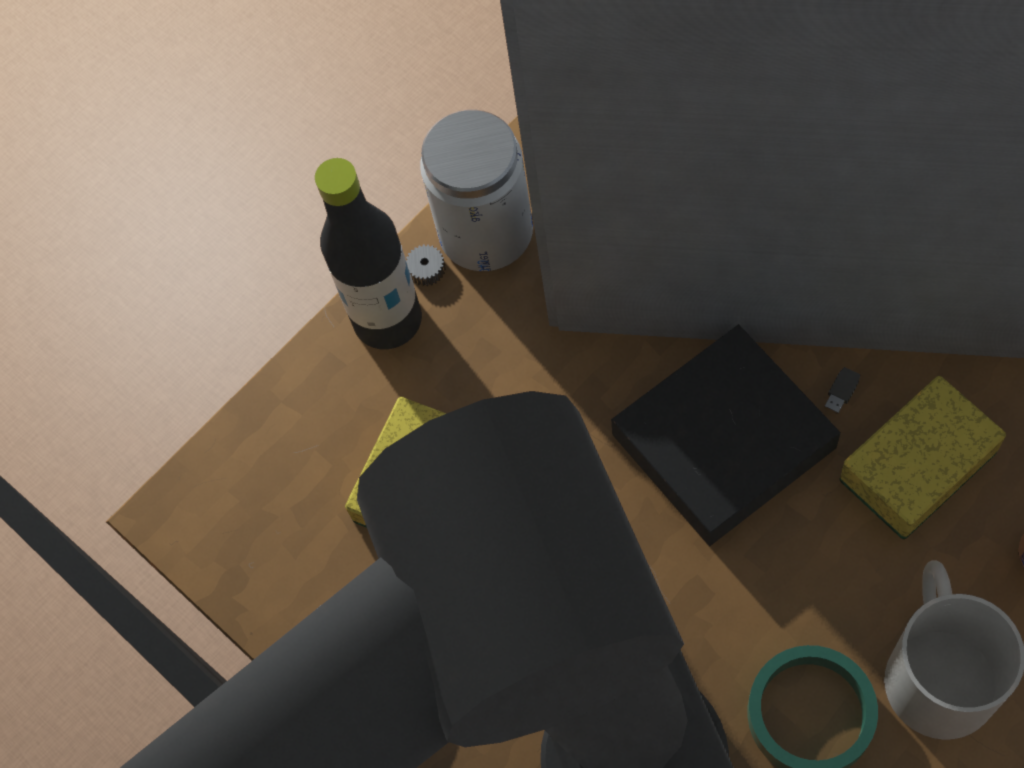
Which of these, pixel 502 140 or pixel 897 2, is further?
pixel 502 140

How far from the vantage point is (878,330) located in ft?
4.113

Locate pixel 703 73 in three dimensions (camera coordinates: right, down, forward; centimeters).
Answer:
(11.7, -18.9, 96.0)

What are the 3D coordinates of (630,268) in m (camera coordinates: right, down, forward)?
(0.091, -0.088, 1.203)

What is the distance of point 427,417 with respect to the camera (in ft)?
4.126

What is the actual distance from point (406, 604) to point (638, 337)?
2.306 feet

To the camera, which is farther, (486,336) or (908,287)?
(486,336)

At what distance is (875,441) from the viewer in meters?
1.211

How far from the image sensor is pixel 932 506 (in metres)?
1.193

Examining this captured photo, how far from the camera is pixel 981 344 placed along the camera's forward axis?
1.257 metres

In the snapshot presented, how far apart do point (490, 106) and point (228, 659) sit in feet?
2.664

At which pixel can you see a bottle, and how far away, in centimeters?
[366,260], 119.1 centimeters

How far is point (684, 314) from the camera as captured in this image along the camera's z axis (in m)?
1.265

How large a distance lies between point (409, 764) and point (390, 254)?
0.609 m

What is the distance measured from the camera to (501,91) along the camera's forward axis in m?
2.137

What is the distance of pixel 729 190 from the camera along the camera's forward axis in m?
1.082

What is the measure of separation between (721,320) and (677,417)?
9.1cm

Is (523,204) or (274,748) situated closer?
(274,748)
